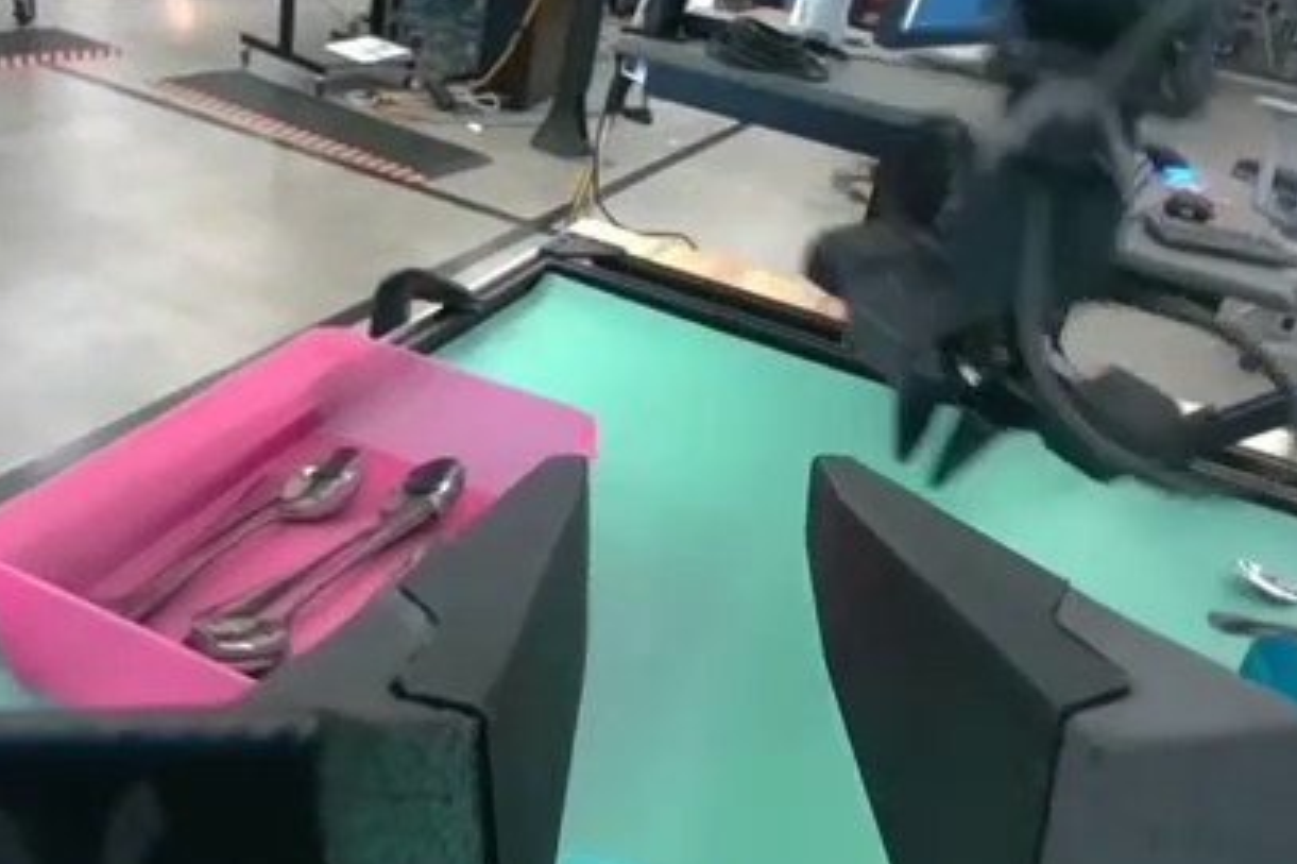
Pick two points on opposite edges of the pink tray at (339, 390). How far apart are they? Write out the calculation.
True span ≈ 27.2 cm
Edge pixels: (9, 665), (496, 386)
Apparent span = sqrt((496 - 9)^2 + (665 - 386)^2) = 561 px
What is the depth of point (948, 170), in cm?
116.5
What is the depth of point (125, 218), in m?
3.124
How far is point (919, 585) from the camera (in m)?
0.076
